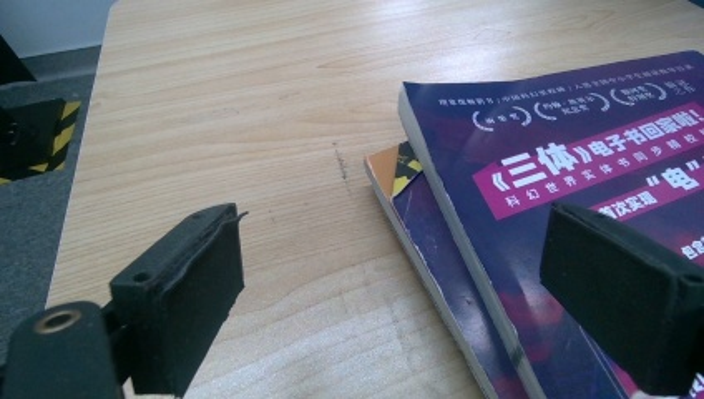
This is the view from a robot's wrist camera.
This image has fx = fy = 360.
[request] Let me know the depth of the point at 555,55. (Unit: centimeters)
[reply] 26.4 cm
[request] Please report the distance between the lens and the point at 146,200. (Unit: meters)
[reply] 0.196 m
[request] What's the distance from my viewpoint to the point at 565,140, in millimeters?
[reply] 167 mm
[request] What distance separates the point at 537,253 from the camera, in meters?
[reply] 0.132 m
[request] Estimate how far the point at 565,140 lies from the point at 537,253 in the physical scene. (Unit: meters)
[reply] 0.066 m
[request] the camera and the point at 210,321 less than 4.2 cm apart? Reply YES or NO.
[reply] NO
